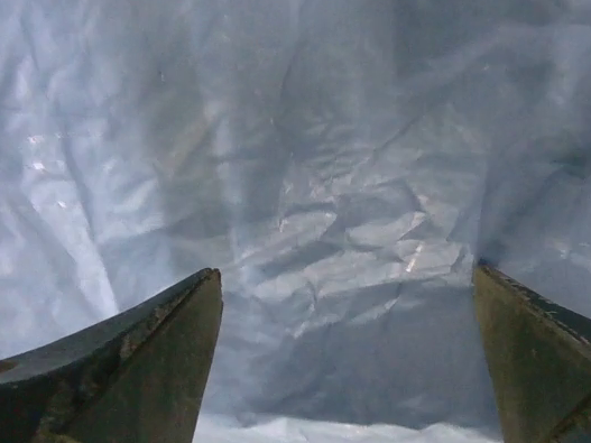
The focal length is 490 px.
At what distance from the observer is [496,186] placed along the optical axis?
0.406 ft

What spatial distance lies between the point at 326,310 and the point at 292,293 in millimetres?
13

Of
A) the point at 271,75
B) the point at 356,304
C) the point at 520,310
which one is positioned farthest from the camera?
the point at 356,304

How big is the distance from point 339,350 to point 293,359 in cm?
1.7

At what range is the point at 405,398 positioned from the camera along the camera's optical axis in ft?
0.551

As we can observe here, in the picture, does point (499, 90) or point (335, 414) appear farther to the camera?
point (335, 414)

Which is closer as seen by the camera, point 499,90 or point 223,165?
point 499,90

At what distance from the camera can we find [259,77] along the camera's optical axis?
0.126 meters

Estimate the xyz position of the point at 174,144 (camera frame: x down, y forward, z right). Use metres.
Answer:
(-0.022, 0.143, -0.034)

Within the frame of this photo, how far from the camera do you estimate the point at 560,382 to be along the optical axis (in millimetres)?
84

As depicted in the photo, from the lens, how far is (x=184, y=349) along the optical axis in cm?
12.0

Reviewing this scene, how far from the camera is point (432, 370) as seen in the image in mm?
162

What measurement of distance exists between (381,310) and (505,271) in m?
0.041

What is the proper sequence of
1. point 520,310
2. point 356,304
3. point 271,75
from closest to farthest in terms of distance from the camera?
point 520,310, point 271,75, point 356,304

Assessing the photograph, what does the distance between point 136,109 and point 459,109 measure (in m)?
0.088

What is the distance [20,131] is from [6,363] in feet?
0.312

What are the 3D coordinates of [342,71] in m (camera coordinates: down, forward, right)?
(-0.037, 0.120, 0.012)

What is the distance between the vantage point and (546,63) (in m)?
0.107

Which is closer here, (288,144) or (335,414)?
(288,144)

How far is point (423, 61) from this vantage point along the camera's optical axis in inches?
4.47

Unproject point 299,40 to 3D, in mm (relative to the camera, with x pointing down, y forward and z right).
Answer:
(-44, 119, 1)

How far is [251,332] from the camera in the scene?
6.67 inches

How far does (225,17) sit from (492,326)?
106mm
